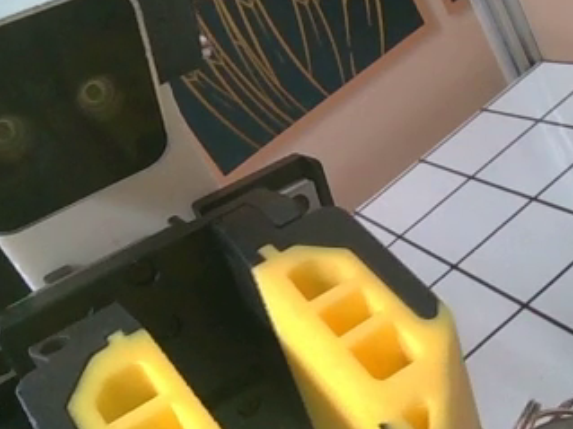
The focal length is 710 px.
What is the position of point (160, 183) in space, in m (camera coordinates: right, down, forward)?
(-0.029, -0.007, 0.167)

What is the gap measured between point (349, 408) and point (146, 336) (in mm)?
43

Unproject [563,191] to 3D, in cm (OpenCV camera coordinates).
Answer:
(25.2, -2.1, 63.8)

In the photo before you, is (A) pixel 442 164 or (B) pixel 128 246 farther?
(A) pixel 442 164

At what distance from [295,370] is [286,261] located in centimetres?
2.2

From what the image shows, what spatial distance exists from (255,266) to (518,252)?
1.655 ft

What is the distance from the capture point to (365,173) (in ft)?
2.87

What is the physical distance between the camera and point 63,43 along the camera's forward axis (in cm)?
13.3

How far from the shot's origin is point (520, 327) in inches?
21.00

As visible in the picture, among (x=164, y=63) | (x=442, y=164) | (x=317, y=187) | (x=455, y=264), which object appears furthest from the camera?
(x=442, y=164)

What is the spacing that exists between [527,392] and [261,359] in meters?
0.36

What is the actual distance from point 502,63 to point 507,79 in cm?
2.4

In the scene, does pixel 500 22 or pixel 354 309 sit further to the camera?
pixel 500 22

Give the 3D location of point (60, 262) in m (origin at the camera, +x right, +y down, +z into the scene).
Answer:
(-0.052, 0.011, 0.166)

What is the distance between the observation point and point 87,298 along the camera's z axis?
0.15 metres

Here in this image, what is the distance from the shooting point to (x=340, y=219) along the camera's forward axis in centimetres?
15.5

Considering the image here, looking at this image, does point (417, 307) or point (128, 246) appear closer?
point (417, 307)

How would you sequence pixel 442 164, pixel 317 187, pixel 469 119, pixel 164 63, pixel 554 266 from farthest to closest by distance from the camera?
pixel 469 119 > pixel 442 164 > pixel 554 266 > pixel 317 187 > pixel 164 63

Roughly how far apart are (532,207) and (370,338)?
1.827 feet

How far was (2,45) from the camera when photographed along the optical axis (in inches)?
5.02

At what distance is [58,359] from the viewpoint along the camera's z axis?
13.6cm

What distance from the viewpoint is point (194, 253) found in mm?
163

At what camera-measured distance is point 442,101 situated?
0.89 m
